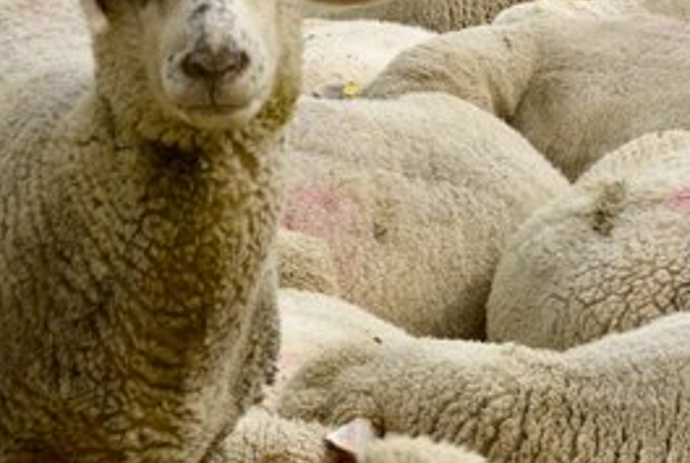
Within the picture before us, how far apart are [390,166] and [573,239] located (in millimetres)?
1585

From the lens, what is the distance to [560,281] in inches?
499

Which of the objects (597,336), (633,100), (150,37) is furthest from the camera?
(633,100)

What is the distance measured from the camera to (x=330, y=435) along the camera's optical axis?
10.0 m

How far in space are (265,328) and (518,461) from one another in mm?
562

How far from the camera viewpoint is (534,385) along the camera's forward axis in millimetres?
10821

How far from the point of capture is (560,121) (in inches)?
623

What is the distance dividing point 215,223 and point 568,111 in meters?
6.02

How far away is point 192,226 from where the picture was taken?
9828 mm

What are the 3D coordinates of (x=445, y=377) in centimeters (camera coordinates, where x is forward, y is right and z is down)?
(1089, 17, 25)

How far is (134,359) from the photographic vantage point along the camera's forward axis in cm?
987

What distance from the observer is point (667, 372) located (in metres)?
10.8

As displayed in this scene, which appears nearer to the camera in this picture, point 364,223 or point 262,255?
point 262,255

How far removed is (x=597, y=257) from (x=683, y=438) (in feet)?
6.49

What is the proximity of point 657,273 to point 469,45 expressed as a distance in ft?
11.3

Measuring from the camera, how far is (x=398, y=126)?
14632mm

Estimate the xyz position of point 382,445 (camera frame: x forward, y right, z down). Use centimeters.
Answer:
(976, 6, 33)

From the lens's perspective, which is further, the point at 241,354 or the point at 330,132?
the point at 330,132

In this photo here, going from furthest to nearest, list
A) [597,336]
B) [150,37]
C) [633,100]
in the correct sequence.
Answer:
[633,100] → [597,336] → [150,37]

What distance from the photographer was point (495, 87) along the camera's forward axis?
1580cm

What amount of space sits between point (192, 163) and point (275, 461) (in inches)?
35.2

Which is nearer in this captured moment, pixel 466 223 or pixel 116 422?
pixel 116 422

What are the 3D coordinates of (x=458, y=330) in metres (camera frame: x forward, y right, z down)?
(13.93, 0.25, 0.22)
